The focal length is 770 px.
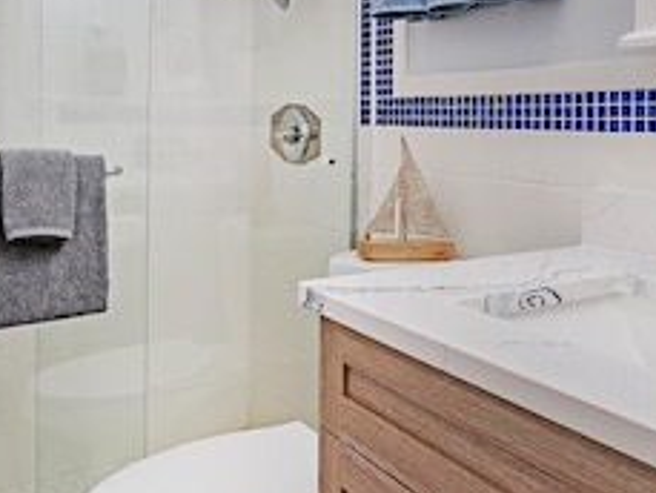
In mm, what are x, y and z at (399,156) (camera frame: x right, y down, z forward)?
(195, -243, 1995)

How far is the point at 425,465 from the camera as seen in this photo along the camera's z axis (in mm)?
970

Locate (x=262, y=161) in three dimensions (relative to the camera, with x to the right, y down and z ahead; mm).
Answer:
(-177, -256, 2261)

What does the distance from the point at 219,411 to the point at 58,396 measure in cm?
43

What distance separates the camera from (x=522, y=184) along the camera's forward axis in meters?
1.60

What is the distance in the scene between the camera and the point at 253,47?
2206 millimetres

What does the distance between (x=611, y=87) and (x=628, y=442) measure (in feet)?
2.90

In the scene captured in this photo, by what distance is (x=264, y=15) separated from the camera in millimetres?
2207

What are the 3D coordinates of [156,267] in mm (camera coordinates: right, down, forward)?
(-451, 41, 2215)

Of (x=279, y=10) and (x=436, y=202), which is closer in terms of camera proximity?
(x=436, y=202)

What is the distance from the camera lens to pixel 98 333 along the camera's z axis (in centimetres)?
217

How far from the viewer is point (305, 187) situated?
223 cm

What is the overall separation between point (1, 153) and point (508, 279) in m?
1.22

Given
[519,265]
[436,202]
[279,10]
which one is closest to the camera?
[519,265]

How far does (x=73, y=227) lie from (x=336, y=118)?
0.74m

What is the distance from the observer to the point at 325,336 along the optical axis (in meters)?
1.19

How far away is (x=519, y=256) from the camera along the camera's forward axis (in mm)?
1390

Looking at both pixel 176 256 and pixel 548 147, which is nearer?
pixel 548 147

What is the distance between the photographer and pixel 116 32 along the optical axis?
2040 mm

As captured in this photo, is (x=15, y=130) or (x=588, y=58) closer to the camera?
(x=588, y=58)

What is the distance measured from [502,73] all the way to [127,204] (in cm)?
106

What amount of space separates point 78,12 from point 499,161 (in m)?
1.14

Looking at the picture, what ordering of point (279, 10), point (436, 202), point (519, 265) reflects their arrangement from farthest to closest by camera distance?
1. point (279, 10)
2. point (436, 202)
3. point (519, 265)
